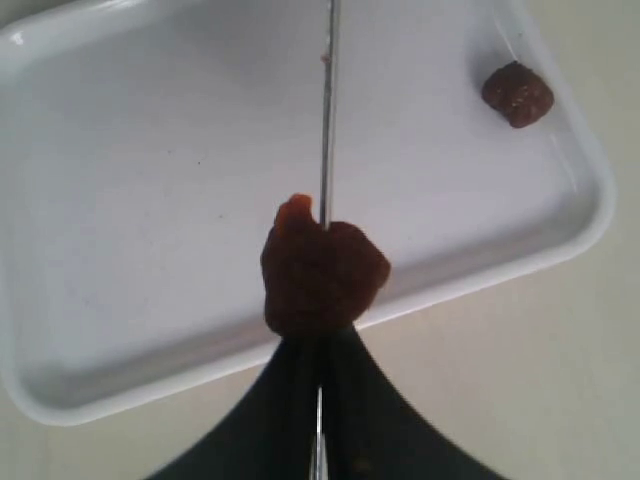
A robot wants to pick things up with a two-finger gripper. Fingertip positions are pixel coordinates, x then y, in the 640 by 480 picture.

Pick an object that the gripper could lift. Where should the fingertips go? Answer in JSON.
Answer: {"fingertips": [[476, 131], [549, 74]]}

